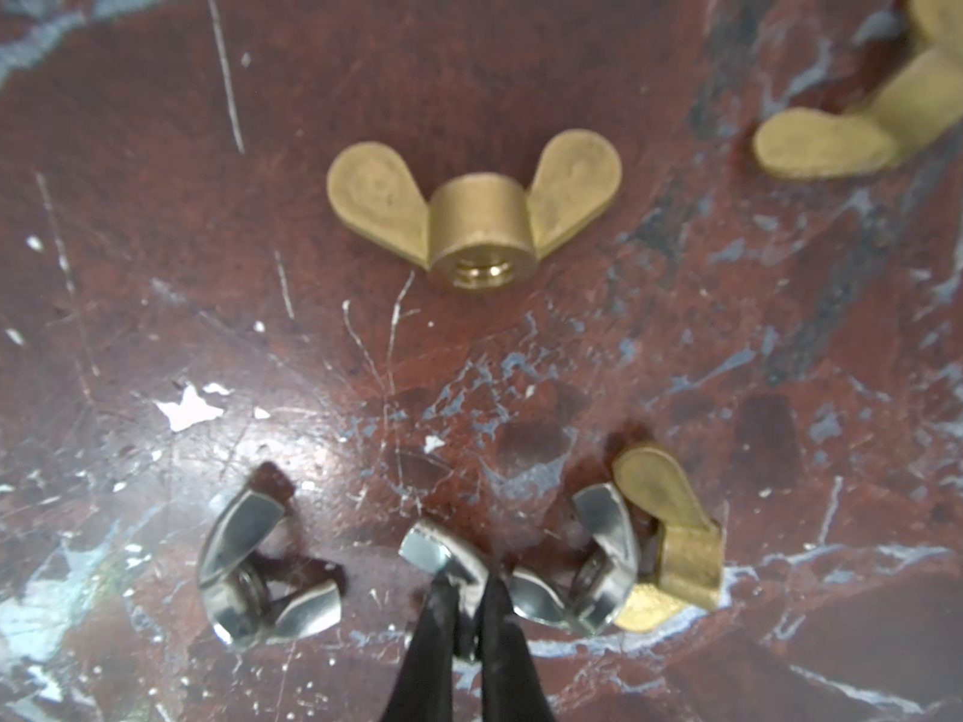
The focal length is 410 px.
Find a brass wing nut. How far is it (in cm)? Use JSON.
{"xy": [478, 236], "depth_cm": 6.1}
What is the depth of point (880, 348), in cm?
9.1
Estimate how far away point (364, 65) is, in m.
0.068
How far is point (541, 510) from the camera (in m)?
0.100
